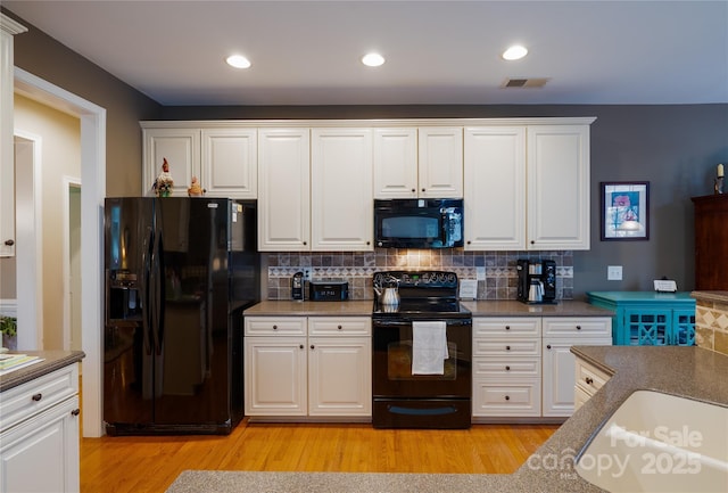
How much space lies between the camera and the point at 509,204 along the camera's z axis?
306 centimetres

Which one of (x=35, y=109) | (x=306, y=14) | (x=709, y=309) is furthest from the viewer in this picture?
(x=35, y=109)

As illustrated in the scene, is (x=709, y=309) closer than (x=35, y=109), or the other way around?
(x=709, y=309)

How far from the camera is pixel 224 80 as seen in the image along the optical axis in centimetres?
287

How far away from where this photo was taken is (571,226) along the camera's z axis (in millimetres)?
3051

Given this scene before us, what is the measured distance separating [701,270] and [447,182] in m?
2.17

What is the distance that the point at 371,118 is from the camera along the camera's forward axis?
3305 mm

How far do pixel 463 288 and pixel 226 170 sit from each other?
2181 millimetres

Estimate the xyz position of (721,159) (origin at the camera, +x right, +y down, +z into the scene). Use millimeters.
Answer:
(3033, -733, 3316)

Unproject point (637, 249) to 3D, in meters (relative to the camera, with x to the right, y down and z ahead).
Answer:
(2.34, 0.03, 3.35)

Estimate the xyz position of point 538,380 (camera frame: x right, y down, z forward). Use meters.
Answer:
(1.27, 0.98, 2.84)

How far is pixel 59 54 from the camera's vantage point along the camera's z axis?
235cm

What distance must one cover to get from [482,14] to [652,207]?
7.95 feet

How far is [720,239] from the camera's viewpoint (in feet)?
9.78

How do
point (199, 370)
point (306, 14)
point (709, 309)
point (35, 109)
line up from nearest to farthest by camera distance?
point (709, 309), point (306, 14), point (199, 370), point (35, 109)

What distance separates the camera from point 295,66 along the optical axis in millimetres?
2648

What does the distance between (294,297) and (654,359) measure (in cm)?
246

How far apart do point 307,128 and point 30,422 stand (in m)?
2.41

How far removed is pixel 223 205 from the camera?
8.74 ft

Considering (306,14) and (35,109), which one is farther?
(35,109)

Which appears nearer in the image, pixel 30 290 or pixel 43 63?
pixel 43 63

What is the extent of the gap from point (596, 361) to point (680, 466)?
0.50m

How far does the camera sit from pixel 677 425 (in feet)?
4.01
